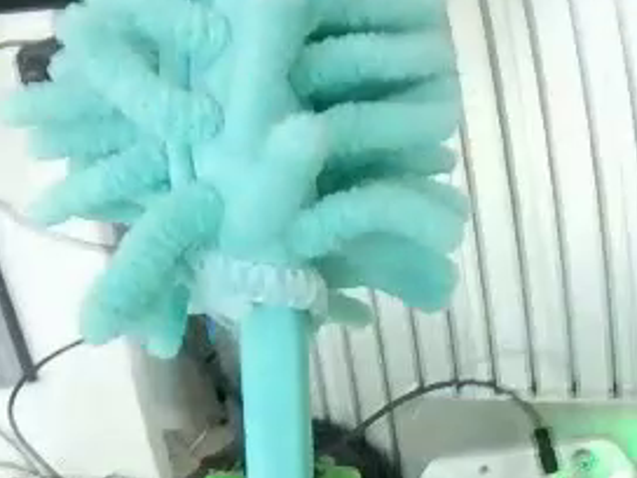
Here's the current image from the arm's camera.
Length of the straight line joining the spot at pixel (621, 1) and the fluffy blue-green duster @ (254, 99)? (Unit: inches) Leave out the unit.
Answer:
17.6
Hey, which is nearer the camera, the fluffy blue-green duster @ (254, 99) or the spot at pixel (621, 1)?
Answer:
fluffy blue-green duster @ (254, 99)
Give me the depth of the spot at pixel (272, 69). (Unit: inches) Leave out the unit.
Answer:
4.4
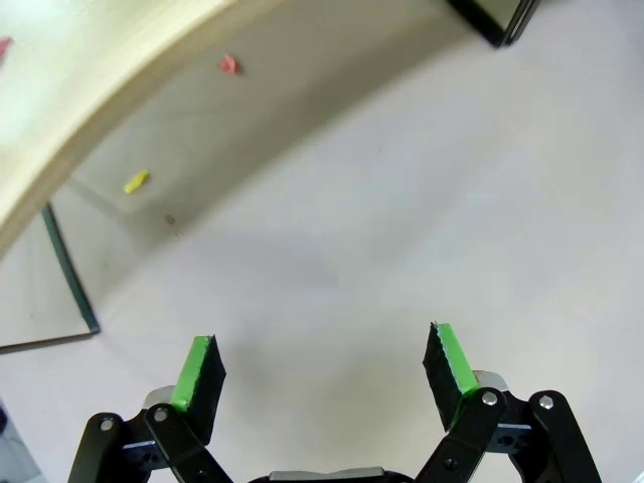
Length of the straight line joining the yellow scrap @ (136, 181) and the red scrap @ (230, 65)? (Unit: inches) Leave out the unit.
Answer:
4.7
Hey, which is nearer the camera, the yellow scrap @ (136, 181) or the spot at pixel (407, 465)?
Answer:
spot at pixel (407, 465)
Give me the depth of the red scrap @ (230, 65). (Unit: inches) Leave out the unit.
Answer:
10.2
